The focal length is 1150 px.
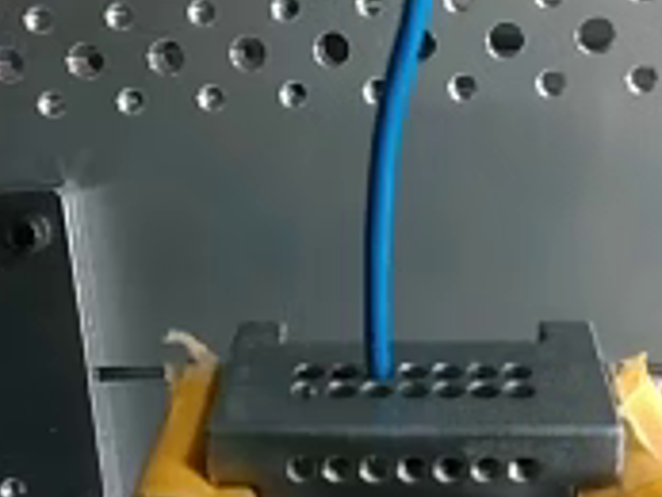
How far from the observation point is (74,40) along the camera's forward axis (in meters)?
0.28

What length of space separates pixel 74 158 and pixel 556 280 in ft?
0.40

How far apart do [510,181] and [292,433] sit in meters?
0.16

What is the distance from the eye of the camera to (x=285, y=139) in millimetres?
274

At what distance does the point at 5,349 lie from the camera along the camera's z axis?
0.30 m

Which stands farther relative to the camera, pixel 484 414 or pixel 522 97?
pixel 522 97

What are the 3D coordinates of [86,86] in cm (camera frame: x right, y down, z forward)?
(-5.8, -3.9, 27.9)

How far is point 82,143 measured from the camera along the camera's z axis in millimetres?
284

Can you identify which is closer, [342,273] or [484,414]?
[484,414]

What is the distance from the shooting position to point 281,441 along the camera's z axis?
11.5 centimetres

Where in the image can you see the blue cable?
(388,139)

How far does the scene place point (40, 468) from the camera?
0.31m

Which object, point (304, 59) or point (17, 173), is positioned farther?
point (17, 173)

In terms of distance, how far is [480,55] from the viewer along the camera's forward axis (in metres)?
0.26

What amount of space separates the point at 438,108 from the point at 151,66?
0.226 feet

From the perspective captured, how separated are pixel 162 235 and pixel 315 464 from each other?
0.18 meters

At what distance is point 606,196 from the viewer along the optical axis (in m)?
0.26

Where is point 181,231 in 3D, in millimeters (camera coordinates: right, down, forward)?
(-37, -4, 285)
